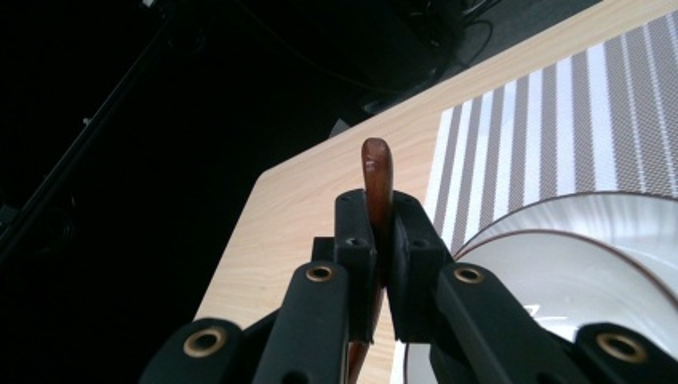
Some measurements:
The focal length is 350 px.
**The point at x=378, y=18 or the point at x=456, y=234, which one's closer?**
The point at x=456, y=234 is in front.

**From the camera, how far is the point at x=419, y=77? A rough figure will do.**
Looks like 159 centimetres.

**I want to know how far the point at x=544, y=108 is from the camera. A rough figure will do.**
It's roughly 28 centimetres from the lens.

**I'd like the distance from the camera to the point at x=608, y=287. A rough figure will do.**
Looks like 13 centimetres.

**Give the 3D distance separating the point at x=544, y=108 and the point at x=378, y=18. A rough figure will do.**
Straight line: 129 centimetres.

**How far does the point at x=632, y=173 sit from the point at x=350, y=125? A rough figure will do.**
Just about 152 centimetres.

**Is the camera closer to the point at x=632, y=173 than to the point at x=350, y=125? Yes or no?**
Yes

